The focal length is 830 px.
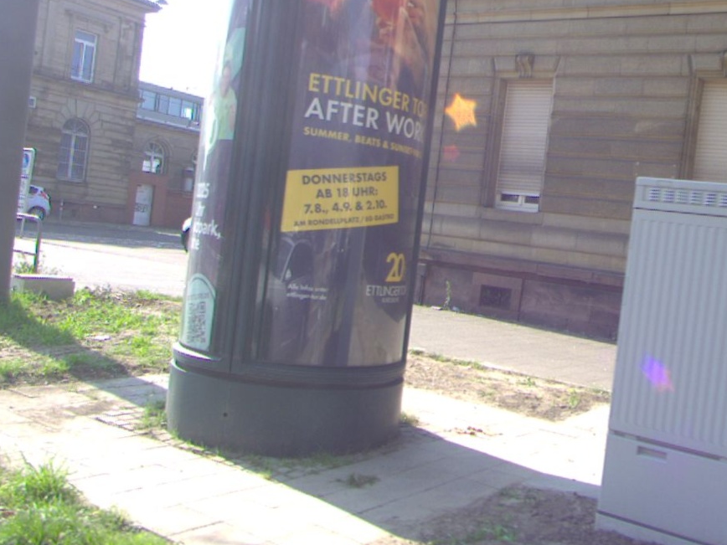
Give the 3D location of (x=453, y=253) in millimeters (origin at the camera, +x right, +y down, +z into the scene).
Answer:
(1530, -307, 13916)

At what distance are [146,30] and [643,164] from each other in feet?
115

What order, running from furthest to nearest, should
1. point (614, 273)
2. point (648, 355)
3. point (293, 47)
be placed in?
1. point (614, 273)
2. point (293, 47)
3. point (648, 355)

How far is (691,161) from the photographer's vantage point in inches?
446

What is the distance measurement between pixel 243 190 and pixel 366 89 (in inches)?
36.8

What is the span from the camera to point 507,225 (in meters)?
13.3

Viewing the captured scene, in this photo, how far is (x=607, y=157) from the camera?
40.0 feet

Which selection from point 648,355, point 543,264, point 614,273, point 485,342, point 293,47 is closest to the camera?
point 648,355

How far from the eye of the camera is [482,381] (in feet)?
25.3

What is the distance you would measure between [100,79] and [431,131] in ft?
125

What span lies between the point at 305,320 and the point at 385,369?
2.13ft

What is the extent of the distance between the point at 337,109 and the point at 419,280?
4.53ft

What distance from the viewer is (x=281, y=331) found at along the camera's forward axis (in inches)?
201

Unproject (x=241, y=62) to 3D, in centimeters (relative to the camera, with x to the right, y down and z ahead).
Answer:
(-72, -123, 527)

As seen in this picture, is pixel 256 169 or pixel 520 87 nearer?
pixel 256 169

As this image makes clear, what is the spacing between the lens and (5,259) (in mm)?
8982

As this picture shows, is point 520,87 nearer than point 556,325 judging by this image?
No

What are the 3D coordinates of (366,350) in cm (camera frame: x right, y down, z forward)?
(3, 47, 527)

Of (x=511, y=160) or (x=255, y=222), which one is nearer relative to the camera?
(x=255, y=222)

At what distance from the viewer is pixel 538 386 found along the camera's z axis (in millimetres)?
7605

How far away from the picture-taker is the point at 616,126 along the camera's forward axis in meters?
12.1

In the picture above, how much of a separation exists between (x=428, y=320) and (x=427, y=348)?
2.89m

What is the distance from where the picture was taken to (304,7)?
5043 millimetres
